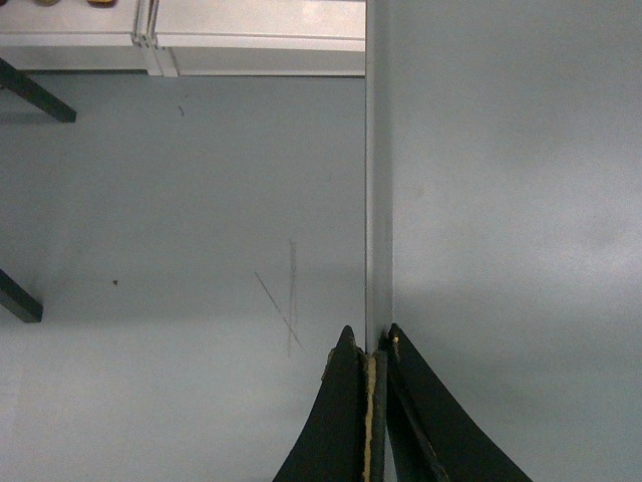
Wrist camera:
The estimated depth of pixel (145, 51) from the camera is 102 cm.
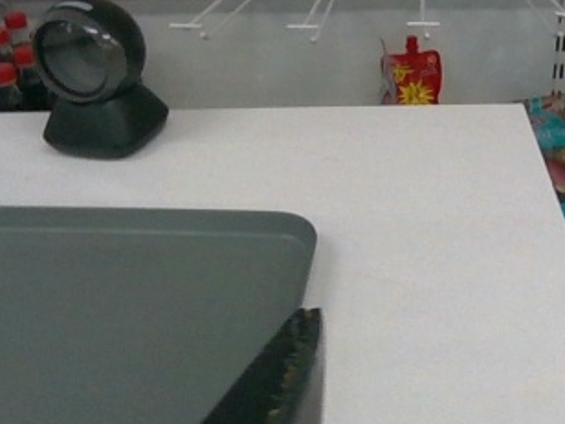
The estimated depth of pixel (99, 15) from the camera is 64 cm.
